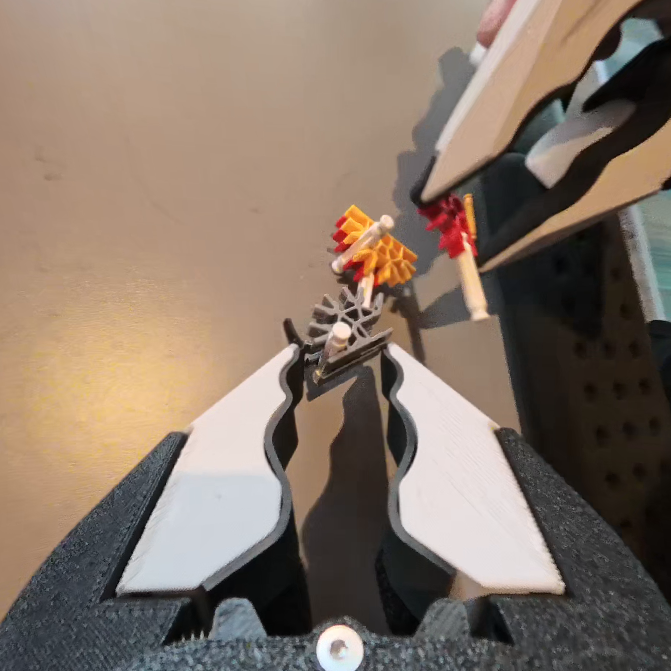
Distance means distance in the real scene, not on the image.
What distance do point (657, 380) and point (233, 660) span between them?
0.258 m

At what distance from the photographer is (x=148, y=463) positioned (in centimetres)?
8.4

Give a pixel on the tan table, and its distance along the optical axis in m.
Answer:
(76, 172), 0.153 m

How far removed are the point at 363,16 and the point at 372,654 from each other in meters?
0.276

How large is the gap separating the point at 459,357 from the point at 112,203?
0.155 metres

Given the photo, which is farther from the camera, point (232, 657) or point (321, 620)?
point (321, 620)

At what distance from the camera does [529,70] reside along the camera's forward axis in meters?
0.118

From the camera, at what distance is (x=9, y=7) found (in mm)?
163

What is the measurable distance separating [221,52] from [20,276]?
0.126 meters

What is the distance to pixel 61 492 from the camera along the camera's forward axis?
0.119 meters

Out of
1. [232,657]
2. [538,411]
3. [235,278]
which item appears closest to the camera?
[232,657]

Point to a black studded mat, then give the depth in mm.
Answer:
(607, 380), 199 mm

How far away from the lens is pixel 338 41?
22.2cm

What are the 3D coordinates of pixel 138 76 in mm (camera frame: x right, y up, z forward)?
(-75, 96, 174)

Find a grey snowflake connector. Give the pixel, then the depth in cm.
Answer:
(346,311), 14.2 cm

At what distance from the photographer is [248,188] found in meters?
0.177

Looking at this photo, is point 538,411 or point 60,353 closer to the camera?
point 60,353

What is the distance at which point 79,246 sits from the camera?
0.145 meters

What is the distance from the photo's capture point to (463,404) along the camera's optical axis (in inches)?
3.94

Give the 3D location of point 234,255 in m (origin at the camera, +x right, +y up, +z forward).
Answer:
(-0.039, 0.029, 0.166)
